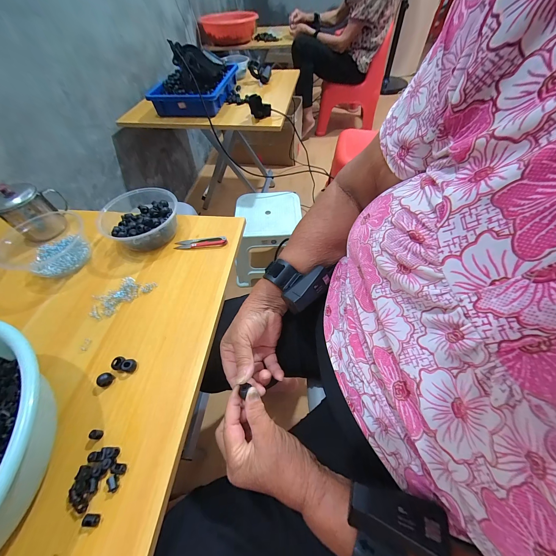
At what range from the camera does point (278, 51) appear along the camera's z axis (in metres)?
1.823

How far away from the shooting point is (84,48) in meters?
0.709

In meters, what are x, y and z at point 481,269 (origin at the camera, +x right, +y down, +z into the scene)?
(0.115, -0.005, 0.131)

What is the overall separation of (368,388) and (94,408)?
33.8 cm

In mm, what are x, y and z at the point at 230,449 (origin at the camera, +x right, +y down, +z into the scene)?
(-52, 186, 253)

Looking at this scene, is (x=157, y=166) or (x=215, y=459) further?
(x=157, y=166)

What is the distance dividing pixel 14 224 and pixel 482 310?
2.264ft

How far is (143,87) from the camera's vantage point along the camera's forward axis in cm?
100.3

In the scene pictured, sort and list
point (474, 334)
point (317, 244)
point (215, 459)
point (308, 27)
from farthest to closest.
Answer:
point (308, 27) > point (215, 459) > point (317, 244) > point (474, 334)

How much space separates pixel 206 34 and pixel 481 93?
5.820 ft

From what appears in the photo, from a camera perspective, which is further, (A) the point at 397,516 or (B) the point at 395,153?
(B) the point at 395,153

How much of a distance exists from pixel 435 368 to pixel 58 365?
0.460 metres

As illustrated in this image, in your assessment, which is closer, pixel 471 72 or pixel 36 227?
pixel 471 72

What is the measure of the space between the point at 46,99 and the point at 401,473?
1.049 m

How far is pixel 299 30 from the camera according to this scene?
1438mm

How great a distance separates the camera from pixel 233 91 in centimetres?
93.9

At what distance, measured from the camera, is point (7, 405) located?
281 mm

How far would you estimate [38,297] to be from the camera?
1.312 feet

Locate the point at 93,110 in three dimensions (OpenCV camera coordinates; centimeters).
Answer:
(-59.9, -54.3, 75.7)

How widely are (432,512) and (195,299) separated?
368mm

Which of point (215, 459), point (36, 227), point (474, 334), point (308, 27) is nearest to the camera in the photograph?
point (474, 334)

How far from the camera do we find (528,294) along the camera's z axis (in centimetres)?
11.5

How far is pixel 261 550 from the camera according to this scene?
0.236 meters
